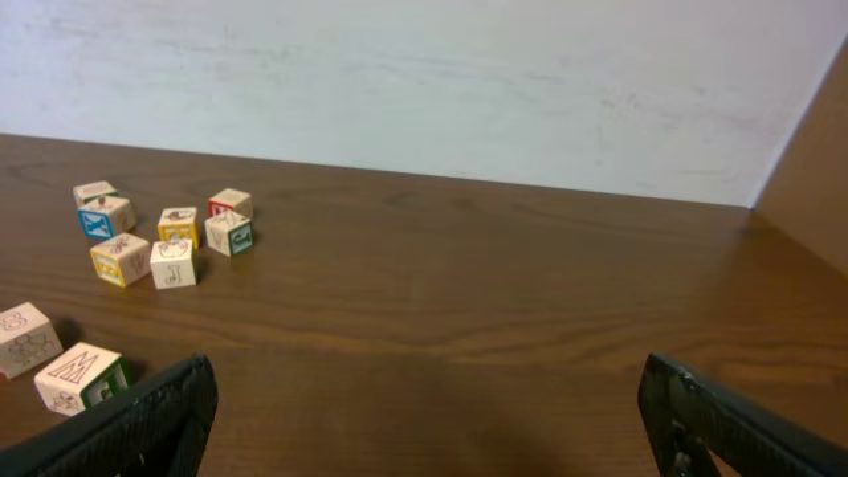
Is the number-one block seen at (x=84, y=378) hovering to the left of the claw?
yes
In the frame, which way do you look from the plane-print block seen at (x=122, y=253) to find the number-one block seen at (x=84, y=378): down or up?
down
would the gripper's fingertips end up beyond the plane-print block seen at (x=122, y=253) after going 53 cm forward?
yes
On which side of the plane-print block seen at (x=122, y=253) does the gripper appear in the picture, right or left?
right
